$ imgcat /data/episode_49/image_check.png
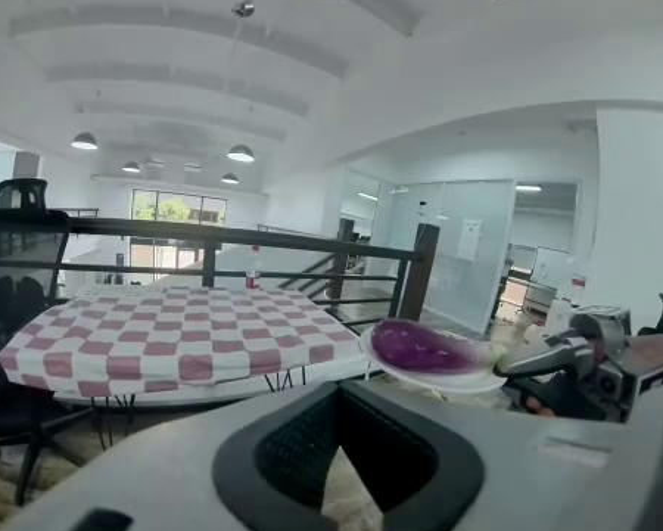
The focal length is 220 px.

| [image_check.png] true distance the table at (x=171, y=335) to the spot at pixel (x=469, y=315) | 4.0 m |
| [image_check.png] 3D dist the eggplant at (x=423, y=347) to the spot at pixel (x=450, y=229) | 4.2 m |
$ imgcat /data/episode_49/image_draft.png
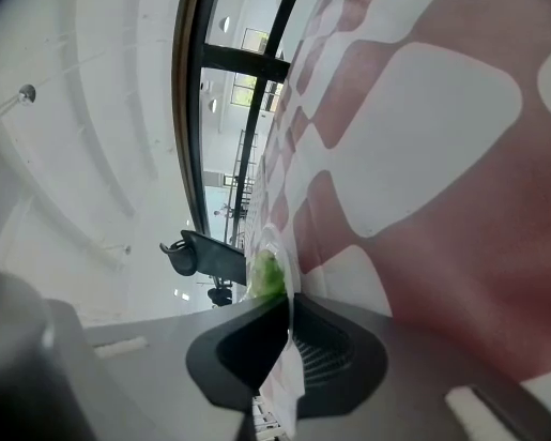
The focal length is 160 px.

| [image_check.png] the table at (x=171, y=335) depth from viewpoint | 0.6 m |
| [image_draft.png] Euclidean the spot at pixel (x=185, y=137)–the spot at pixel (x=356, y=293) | 0.6 m |
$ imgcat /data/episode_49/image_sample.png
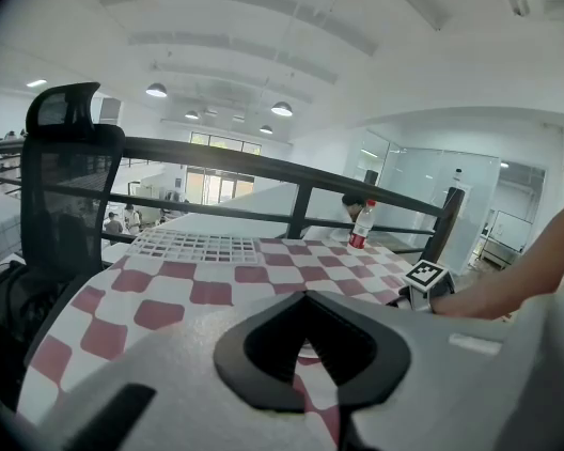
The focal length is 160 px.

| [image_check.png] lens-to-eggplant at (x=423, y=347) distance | 0.2 m |
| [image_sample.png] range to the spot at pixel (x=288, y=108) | 3.3 m |
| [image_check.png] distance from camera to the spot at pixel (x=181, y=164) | 5.2 m |
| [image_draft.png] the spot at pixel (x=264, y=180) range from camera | 0.4 m |
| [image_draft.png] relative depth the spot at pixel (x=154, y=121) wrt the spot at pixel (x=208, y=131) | -1.8 m |
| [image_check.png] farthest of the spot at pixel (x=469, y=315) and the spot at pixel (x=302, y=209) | The spot at pixel (x=302, y=209) |
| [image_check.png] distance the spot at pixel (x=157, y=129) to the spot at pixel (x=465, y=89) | 5.9 m |
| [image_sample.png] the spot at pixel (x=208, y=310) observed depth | 0.3 m |
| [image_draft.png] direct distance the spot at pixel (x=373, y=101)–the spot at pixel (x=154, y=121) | 5.4 m |
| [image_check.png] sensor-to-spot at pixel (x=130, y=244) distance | 4.8 m |
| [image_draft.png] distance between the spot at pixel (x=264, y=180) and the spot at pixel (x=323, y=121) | 0.3 m |
